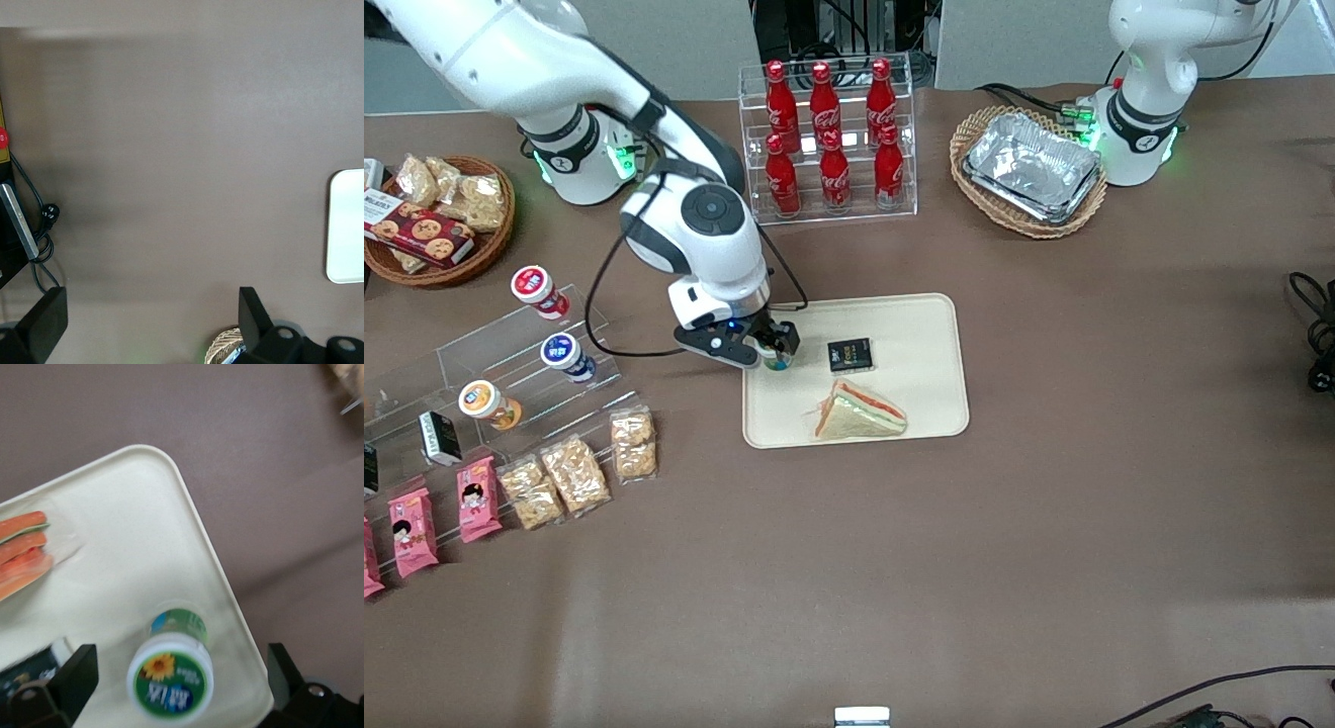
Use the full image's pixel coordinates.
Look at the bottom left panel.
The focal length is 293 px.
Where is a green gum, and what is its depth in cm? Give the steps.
Position in the image: (170, 679)
Edges: (129, 665), (212, 665)
Size in pixels = 212 − 129 = 83 px
True size ≈ 5.0 cm
Depth = focal length × true size ÷ size in pixels = 293 × 5.0 ÷ 83 = 17.7 cm
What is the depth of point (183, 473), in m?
0.253
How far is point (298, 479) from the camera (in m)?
0.254
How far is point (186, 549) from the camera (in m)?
0.255
